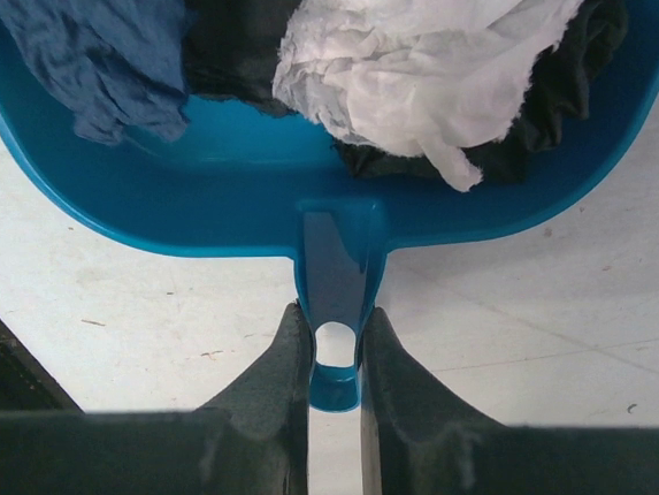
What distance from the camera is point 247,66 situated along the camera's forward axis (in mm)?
91

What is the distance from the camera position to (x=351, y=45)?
0.263ft

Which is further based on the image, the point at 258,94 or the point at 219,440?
the point at 258,94

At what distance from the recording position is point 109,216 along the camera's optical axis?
0.324ft

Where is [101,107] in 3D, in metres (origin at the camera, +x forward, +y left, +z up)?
(0.088, 0.040, 0.025)

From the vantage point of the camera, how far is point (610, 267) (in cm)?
16.2

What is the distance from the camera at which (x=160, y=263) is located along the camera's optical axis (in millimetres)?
141

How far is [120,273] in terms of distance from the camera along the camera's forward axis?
0.469 ft

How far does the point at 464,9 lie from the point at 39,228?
0.371ft

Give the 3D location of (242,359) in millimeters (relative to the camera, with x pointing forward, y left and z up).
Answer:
(182, 32, -41)

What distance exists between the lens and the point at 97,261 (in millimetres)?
139

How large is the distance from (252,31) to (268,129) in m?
0.028

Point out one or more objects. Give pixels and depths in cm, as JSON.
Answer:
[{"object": "blue dustpan", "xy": [234, 202], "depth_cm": 11.1}]

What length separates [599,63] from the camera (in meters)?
0.092

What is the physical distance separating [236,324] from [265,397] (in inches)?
3.50

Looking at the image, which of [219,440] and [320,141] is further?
[320,141]

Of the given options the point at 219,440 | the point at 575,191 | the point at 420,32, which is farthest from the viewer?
the point at 575,191
